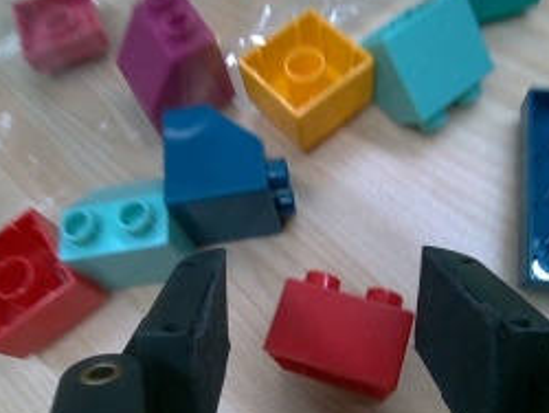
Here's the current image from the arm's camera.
Of the two ends of the x-interval covering the blue sloped brick at (218, 185) and the small red brick at (341, 335), which, left or right, is set by the small red brick at (341, 335)?
[A] right
[B] left
Answer: A
For an arm entering from the left edge of the camera's view, which of the small red brick at (341, 335) or the turquoise brick at (119, 244) is first in line?
[A] the turquoise brick
[B] the small red brick
Answer: A
To list the blue sloped brick at (218, 185) ahead of the red cube at (16, 277) when naming things across the image from one edge to the other, which edge, right or left, do you begin at?
[A] left
[B] right
Answer: B
Scanning this photo from top to bottom, which of the red cube at (16, 277) or the blue sloped brick at (218, 185) do you reach last?
[A] the blue sloped brick
[B] the red cube
Answer: B
